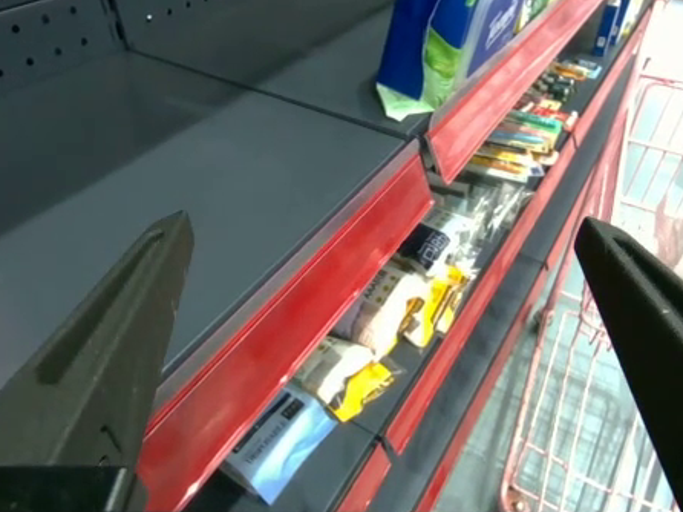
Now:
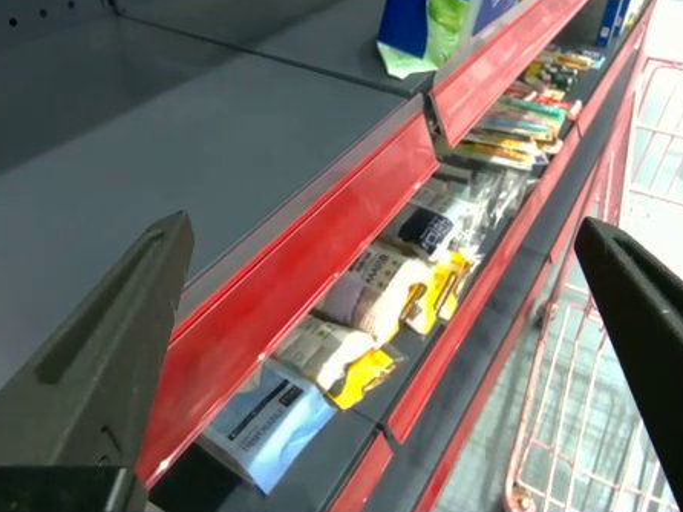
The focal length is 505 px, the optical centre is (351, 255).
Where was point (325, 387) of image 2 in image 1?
[326, 400]
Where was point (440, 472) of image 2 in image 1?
[438, 476]
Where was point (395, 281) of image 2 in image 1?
[394, 295]
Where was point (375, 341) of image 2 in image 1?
[374, 354]
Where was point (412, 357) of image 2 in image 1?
[410, 370]
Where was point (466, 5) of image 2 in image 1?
[460, 53]
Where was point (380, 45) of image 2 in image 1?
[379, 86]
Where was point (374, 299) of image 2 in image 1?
[373, 314]
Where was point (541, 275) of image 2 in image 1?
[538, 281]
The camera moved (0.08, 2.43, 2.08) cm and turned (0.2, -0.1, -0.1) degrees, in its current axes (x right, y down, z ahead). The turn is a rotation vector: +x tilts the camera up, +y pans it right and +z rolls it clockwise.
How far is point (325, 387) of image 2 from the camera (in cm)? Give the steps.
In image 1: (326, 400)
Lens distortion: small
With the camera's turn undone = (326, 400) rotated by (-0.2, 0.1, 0.1) degrees = (327, 402)
Parallax in y = 402 − 387 = 15 px
Pixels from centre = 402 − 255 = 147 px
Depth = (focal length × move down − pixels from centre × move ahead) ÷ parallax = (505 × 2.43 − 147 × 2.08) ÷ 15 = (1227.15 − 305.76) ÷ 15 = 921.39 ÷ 15 = 61.4 cm
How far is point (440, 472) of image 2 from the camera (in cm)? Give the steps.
In image 1: (438, 476)
Lens distortion: small
With the camera's turn undone = (438, 476) rotated by (-0.2, 0.1, 0.1) degrees = (439, 478)
Parallax in y = 478 − 472 = 6 px, too small to triangulate
Depth ≈ 97.3 cm
